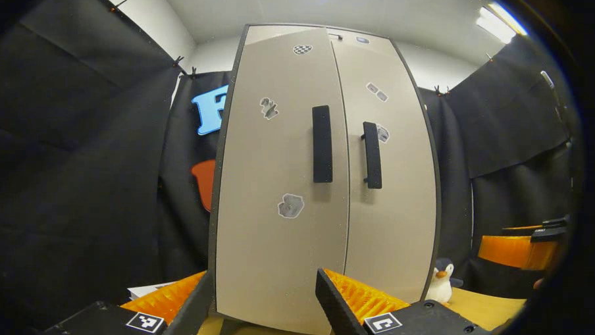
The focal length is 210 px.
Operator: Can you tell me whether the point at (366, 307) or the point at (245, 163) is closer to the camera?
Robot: point at (366, 307)
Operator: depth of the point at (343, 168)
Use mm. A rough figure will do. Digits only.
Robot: 343
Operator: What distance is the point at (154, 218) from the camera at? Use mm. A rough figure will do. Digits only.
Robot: 745
